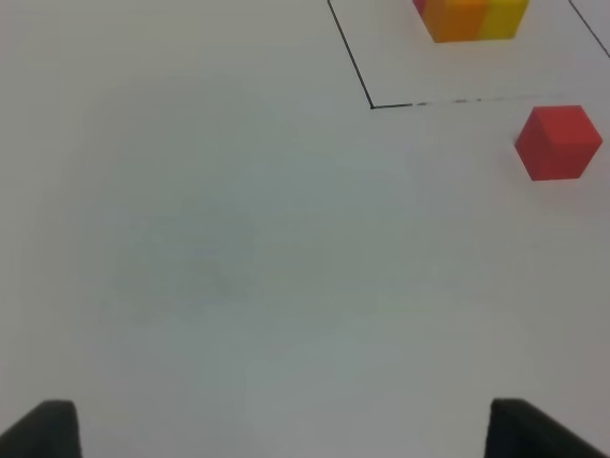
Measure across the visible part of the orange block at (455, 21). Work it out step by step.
Physical size ~ 5.2 cm
Endpoints: (425, 21), (483, 21)
Size in pixels = 483 - 425 = 58 px
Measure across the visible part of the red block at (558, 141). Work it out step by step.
Physical size ~ 5.4 cm
Endpoints: (557, 107), (560, 179)
Size in pixels = sqrt((560 - 557)**2 + (179 - 107)**2) = 72 px
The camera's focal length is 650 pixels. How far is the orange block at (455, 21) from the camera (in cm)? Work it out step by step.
Distance = focal length * physical size / size in pixels = 650 * 5.2 / 58 = 58.3 cm
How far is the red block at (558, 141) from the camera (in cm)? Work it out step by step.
Distance = focal length * physical size / size in pixels = 650 * 5.4 / 72 = 48.8 cm
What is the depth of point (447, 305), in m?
0.429
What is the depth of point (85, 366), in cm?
38.6
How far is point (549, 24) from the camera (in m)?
0.629
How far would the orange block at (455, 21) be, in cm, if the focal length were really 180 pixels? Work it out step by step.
Distance = focal length * physical size / size in pixels = 180 * 5.2 / 58 = 16.1 cm
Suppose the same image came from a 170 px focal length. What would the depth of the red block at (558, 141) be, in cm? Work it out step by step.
Distance = focal length * physical size / size in pixels = 170 * 5.4 / 72 = 12.8 cm
